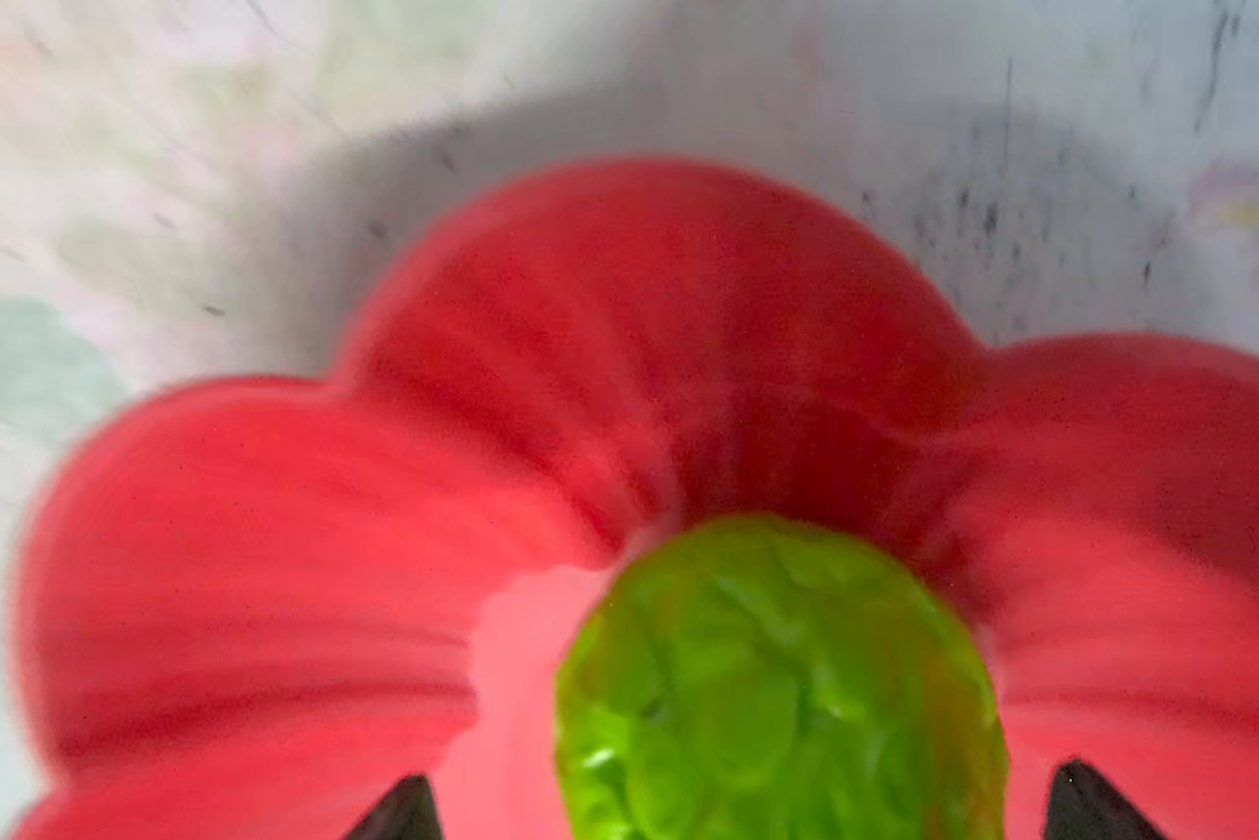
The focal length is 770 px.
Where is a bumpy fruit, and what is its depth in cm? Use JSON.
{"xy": [783, 756], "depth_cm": 9.7}
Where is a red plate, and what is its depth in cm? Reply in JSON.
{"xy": [653, 293], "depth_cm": 11.3}
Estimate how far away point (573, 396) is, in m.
0.130
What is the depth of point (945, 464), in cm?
13.0
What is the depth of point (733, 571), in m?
0.109
